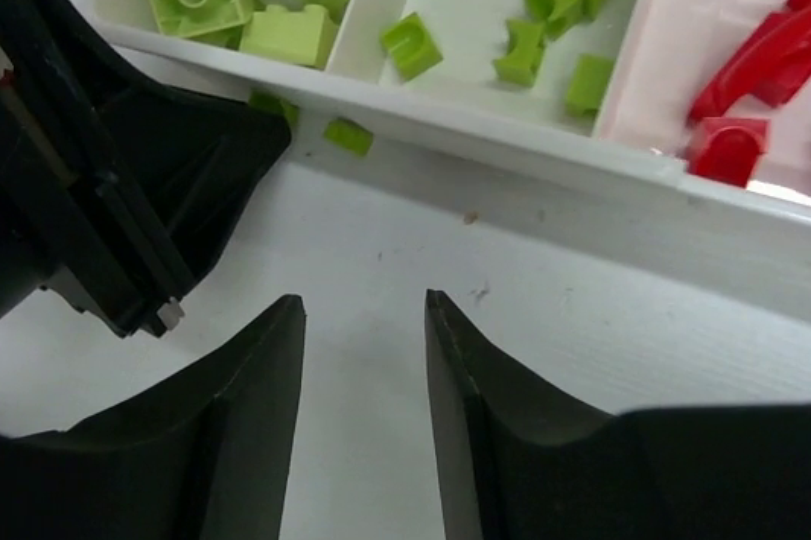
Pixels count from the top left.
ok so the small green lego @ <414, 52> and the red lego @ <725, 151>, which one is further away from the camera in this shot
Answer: small green lego
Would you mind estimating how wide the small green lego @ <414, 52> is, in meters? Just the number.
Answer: 0.015
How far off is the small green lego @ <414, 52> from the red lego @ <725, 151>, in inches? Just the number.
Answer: 4.2
